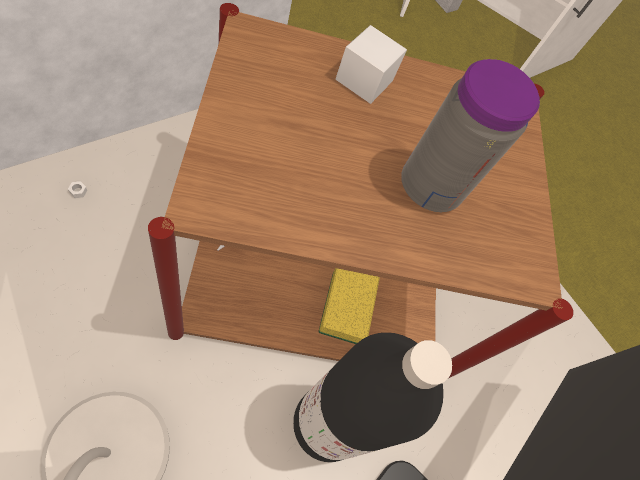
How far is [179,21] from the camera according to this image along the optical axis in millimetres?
1001

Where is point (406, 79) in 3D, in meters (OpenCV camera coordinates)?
(0.088, -0.164, 0.512)

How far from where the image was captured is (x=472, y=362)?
55.6cm

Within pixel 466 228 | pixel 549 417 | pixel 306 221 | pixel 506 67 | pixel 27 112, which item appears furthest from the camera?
pixel 27 112

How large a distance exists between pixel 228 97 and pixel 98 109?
0.76 metres

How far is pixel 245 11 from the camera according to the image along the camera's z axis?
1.07 meters

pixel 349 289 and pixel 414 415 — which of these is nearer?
pixel 414 415

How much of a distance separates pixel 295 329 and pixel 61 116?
2.427 feet

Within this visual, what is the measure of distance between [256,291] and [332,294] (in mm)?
100

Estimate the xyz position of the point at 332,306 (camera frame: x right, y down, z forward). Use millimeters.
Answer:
(16, 85, 638)

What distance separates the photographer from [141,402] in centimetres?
56.1

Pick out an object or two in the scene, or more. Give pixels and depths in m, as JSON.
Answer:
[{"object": "sponge", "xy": [349, 306], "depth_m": 0.643}, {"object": "bottle", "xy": [373, 398], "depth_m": 0.374}]

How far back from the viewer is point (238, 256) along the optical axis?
0.68 m

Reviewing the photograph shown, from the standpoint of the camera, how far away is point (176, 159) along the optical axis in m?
0.73

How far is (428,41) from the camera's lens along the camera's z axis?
2.00 metres

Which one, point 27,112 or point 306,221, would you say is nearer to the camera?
point 306,221

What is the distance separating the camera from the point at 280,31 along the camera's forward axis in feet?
1.66

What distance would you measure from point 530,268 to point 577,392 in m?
0.19
